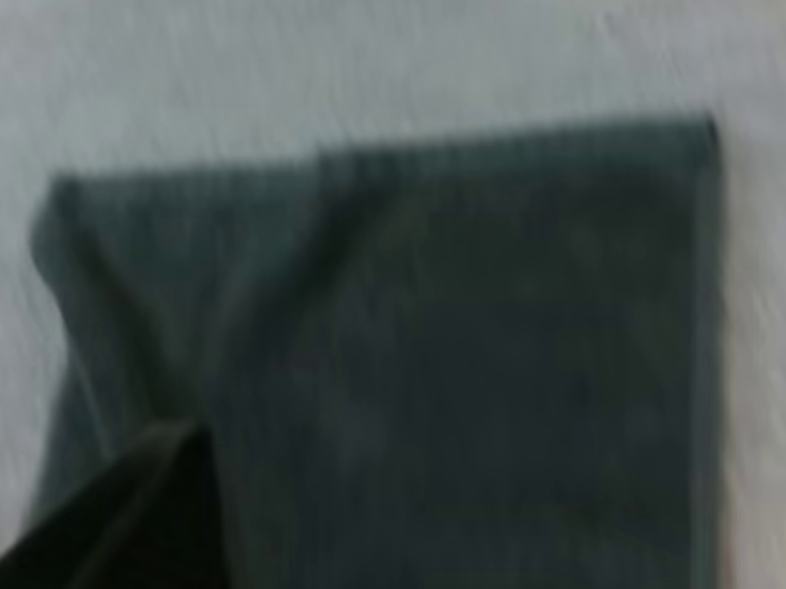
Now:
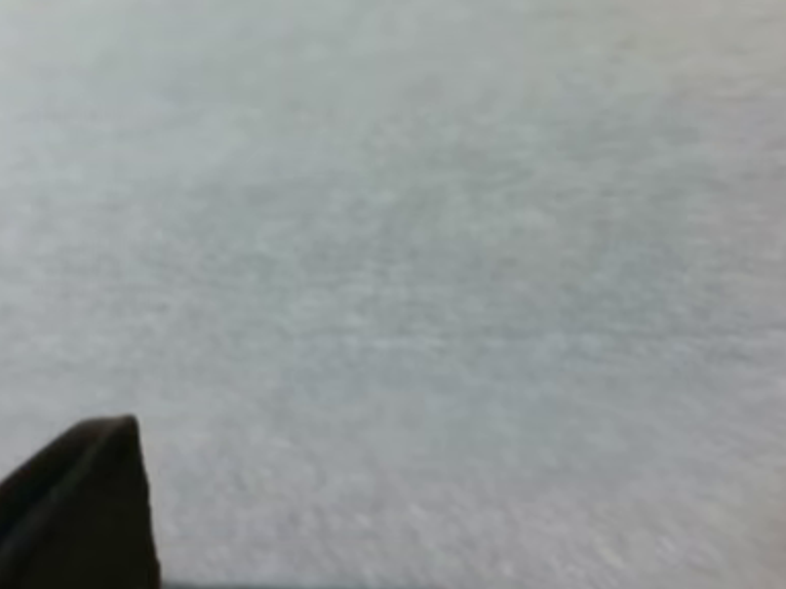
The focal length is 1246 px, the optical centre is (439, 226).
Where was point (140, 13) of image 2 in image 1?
out of view
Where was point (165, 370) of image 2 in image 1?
[82, 88]
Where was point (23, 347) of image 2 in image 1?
out of view
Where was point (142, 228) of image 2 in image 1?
out of view
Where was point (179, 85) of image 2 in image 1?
out of view
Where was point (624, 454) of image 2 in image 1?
[406, 70]
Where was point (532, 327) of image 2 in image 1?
[335, 2]
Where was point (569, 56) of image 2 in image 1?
out of view
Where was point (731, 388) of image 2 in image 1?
[467, 13]
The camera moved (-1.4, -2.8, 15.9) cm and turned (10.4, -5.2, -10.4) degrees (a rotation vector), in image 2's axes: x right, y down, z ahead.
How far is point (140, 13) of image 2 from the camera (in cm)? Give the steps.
Same point in image 1: out of view, so can't triangulate
Depth ≈ 50.9 cm
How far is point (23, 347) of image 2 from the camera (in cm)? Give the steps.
Same point in image 1: out of view, so can't triangulate
Depth ≈ 43.2 cm
